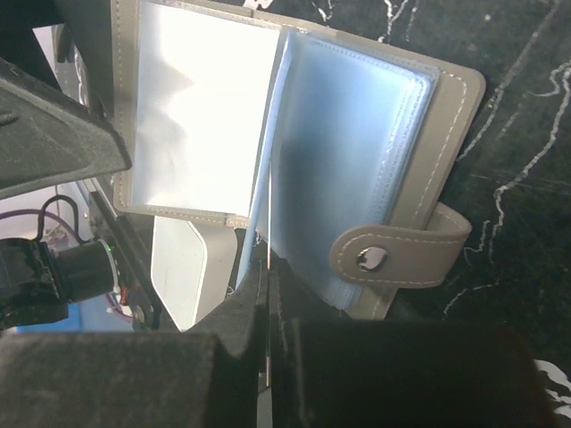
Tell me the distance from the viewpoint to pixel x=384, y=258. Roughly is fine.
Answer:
12 centimeters.
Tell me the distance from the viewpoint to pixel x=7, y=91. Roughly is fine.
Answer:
11 centimeters.
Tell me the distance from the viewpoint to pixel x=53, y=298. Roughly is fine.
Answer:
38 centimeters.
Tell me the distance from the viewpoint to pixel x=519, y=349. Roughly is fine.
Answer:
3 centimeters.
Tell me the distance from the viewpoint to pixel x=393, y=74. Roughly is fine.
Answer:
12 centimeters.
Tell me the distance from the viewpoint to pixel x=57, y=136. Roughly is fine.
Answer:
12 centimeters.
